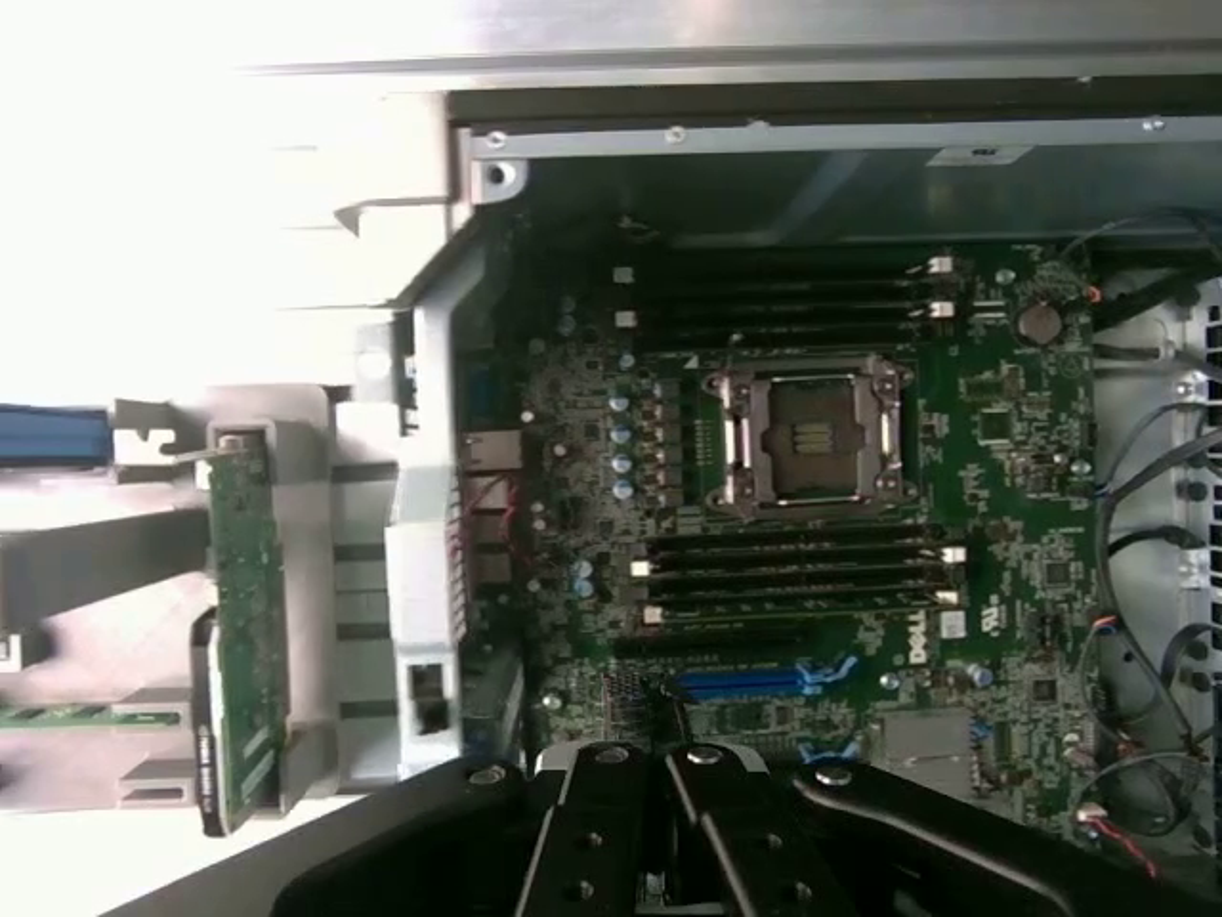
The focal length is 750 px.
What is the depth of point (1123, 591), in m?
0.38
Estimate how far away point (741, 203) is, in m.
0.30
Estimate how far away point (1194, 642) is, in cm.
37.8
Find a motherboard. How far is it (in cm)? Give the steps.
Location: (795, 514)
Edges: (479, 542), (1092, 538)
Size in the image = sqrt((1092 - 479)^2 + (542 - 538)^2) = 613 px
Actual size ≈ 29.9 cm
Distance = focal length * actual size / size in the image = 750 * 29.9 / 613 = 36.6 cm
